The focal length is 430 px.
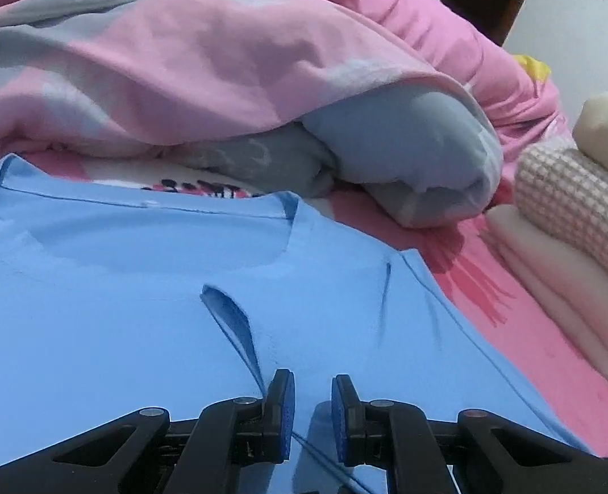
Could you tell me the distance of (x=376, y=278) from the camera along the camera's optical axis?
26.3 centimetres

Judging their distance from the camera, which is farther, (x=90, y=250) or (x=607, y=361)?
(x=607, y=361)

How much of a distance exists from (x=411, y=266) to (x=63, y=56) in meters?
0.26

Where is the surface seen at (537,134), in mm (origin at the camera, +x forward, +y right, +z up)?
(559, 349, 177)

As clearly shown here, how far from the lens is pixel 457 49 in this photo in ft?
1.40

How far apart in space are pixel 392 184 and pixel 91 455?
32.0 centimetres

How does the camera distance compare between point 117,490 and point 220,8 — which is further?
point 220,8

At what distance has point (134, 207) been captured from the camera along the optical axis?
22.5cm

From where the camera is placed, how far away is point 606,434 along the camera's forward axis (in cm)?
22.4

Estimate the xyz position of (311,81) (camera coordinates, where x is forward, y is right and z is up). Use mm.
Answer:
(264, 5, 109)

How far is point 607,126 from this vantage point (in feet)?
1.07

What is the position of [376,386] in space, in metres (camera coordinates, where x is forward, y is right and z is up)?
(0.174, 0.031, -0.059)

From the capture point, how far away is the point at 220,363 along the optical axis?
15.7 centimetres

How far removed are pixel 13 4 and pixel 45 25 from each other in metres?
0.03

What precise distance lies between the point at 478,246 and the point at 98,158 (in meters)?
0.38

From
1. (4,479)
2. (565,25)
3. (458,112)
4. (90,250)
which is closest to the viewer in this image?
(4,479)

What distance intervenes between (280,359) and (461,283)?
220 mm

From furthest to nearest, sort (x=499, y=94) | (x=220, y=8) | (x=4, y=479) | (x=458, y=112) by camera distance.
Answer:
(x=499, y=94), (x=458, y=112), (x=220, y=8), (x=4, y=479)

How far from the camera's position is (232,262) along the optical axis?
0.22m

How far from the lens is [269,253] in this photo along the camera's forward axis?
23.9cm

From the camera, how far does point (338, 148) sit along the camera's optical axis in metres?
0.32

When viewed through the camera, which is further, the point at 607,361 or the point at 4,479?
the point at 607,361

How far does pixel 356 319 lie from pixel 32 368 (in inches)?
6.05
